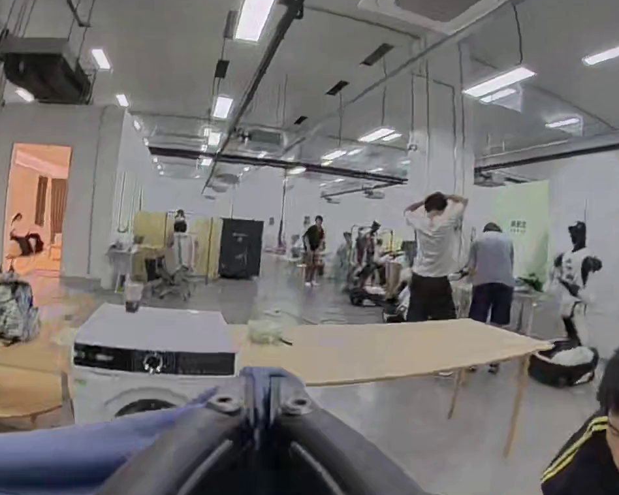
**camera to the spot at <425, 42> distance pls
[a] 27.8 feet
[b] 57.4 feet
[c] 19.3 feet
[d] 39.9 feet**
c

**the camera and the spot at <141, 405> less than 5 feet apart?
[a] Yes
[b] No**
a

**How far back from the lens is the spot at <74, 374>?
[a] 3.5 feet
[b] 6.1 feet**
a

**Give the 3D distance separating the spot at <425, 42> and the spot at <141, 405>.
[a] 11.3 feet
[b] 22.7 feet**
b

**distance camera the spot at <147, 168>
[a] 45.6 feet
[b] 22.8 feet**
b

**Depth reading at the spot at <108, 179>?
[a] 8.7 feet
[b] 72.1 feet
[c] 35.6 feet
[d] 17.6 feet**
d

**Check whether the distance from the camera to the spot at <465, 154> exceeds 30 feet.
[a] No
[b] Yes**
a

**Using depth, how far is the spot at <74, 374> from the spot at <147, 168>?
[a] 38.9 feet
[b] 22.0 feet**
b

